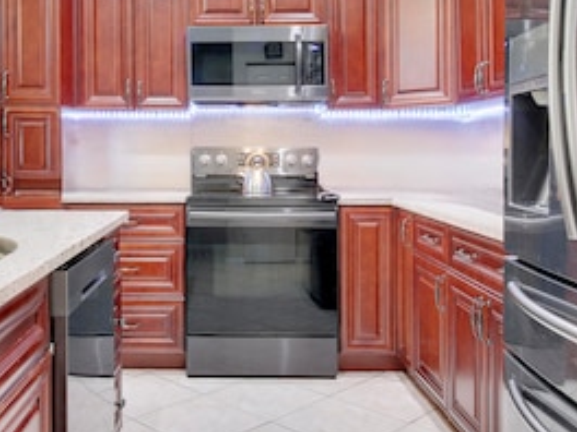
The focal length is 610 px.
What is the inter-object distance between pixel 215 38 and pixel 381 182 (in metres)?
1.37

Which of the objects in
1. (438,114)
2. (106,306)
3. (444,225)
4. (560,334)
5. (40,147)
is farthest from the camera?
(438,114)

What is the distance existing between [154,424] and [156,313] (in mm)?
697

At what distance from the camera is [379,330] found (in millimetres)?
3281

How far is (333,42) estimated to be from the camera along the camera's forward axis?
11.4ft

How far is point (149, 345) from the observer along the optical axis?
10.4ft

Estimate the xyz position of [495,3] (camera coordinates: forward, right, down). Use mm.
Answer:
(2681, 859, -911)

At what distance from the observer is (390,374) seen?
131 inches

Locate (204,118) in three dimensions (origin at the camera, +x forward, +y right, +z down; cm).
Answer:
(369, -53, -60)

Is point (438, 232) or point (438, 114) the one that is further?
point (438, 114)

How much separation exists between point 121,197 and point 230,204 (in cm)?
59

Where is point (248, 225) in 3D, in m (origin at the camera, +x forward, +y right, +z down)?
(3.10, -0.22, 0.04)

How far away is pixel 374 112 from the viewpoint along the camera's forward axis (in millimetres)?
3754

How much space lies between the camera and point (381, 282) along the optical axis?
3257 millimetres

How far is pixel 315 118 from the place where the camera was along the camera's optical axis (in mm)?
3781

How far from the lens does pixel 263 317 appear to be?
10.3 feet

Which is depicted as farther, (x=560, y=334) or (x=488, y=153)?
(x=488, y=153)

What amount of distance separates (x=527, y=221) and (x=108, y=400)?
4.32 ft

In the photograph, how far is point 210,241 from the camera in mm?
3099

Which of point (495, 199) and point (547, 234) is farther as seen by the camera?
point (495, 199)

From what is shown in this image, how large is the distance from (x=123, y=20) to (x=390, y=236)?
6.14 ft

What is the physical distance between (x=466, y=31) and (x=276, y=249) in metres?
1.40

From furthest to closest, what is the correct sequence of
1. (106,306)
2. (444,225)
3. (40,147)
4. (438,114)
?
(438,114), (40,147), (444,225), (106,306)
